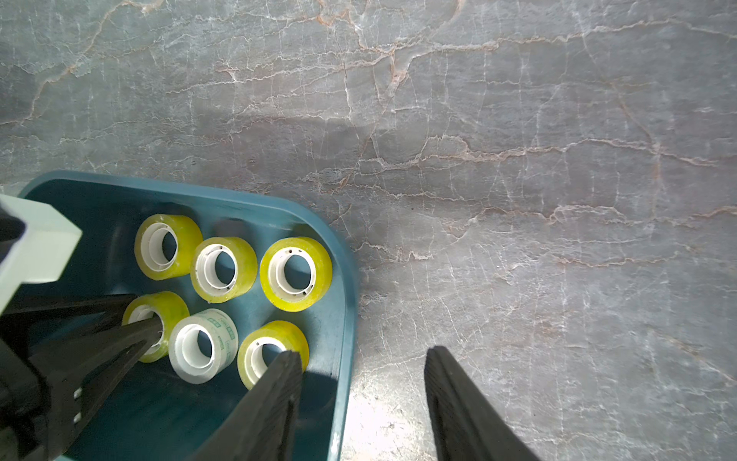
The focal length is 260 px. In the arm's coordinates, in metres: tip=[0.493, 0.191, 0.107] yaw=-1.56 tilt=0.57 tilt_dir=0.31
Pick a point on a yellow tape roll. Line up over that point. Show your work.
Yellow tape roll: pixel (159, 267)
Going straight down, the gripper lands at: (387, 312)
Offset right in the picture ≈ -0.186 m
Offset up in the picture ≈ 0.024 m
Picture right, in the arm's axes = (cos(yaw), sin(yaw)) = (cos(-1.56), sin(-1.56)) = (0.011, -1.000)
Picture up, in the arm's axes = (-sin(yaw), cos(yaw)) = (1.000, 0.011)
Move = offset right * picture right + offset up * picture up = -0.186 * (0.011, -1.000) + 0.024 * (1.000, 0.011) = (0.022, 0.186) m
Goal = tip + move = (0.493, 0.191) + (0.022, 0.186) = (0.515, 0.377) m
Distance to move = sqrt(0.022^2 + 0.186^2) = 0.187 m
Lined up before the move (within 0.02 m)? 0.187 >= 0.02, so no
